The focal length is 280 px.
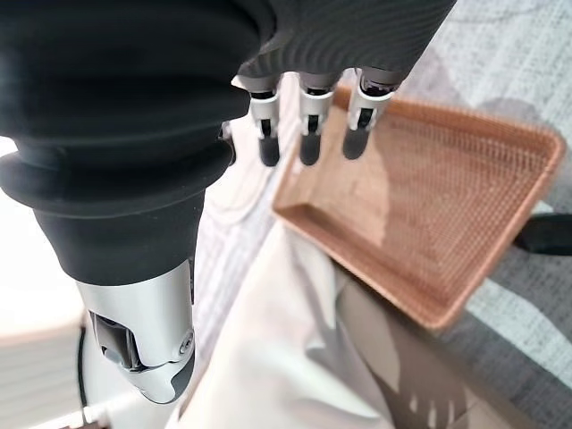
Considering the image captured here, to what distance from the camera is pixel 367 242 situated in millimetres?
529

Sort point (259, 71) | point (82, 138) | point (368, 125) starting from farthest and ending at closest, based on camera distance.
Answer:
point (368, 125), point (259, 71), point (82, 138)

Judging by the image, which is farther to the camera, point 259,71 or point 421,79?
point 421,79

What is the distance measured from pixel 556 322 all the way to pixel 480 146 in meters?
0.310

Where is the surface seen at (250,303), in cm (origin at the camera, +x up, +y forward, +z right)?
(-12.3, 45.2, -4.1)

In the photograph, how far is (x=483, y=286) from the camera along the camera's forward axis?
0.508 metres

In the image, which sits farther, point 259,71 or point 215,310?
point 215,310

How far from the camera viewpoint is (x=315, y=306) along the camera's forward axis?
422mm

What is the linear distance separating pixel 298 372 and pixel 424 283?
0.250 m

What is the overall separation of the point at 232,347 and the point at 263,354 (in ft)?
0.185

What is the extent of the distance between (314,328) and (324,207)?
280 mm

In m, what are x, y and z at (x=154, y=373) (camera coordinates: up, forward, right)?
(-0.032, 0.061, -0.027)

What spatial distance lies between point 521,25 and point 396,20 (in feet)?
2.085

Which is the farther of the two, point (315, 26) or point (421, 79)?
point (421, 79)

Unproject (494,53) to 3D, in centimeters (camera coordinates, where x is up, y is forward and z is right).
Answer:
(32.0, 50.9, 39.9)

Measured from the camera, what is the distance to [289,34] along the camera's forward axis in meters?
0.080

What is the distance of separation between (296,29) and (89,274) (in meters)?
0.081

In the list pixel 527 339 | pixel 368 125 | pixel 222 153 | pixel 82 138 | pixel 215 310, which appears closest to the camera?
pixel 82 138

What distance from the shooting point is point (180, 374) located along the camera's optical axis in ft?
0.221

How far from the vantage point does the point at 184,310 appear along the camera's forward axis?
0.214 feet

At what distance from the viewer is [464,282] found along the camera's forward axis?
16.19 inches

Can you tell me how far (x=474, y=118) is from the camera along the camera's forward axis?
37.1 centimetres

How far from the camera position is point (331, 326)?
1.362ft
